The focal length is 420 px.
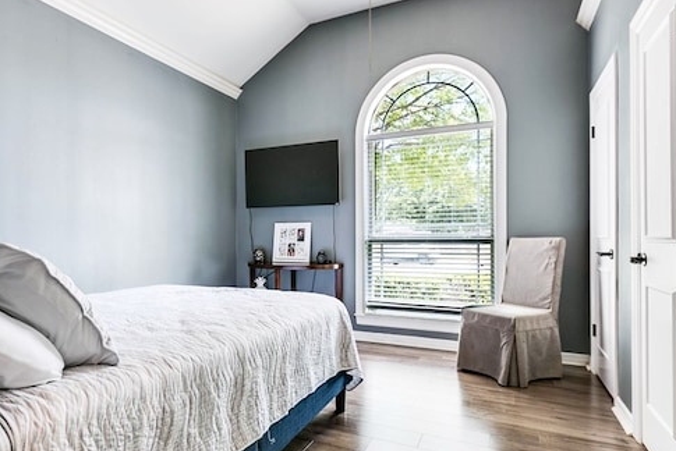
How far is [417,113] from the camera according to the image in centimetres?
425

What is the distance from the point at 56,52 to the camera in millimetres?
2852

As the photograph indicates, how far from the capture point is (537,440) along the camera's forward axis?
2.22 m

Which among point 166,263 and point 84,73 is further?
point 166,263

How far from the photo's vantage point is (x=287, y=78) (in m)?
4.69

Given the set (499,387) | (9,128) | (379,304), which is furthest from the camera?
(379,304)

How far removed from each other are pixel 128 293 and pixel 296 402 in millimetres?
1508

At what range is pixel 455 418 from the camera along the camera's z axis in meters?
2.46

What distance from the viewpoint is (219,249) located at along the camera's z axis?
4582 mm

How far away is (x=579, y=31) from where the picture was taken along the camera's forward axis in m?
3.71

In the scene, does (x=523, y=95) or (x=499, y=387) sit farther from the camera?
(x=523, y=95)

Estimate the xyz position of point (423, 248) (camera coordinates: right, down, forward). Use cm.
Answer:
(81, 23, 419)

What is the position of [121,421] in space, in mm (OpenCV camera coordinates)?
(-529, 478, 966)

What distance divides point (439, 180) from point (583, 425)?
2329 millimetres

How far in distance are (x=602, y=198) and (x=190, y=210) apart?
3507 millimetres

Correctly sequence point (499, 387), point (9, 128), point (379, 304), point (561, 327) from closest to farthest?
point (9, 128) < point (499, 387) < point (561, 327) < point (379, 304)

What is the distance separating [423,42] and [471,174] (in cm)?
136

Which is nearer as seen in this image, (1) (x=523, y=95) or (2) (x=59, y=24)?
(2) (x=59, y=24)

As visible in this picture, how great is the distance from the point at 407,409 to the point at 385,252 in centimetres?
195

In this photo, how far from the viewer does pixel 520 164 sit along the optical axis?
3.82 m

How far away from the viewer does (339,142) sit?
4.43 meters

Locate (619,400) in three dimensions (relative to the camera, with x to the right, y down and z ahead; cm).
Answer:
(164, 103, 259)

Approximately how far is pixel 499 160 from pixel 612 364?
183 cm
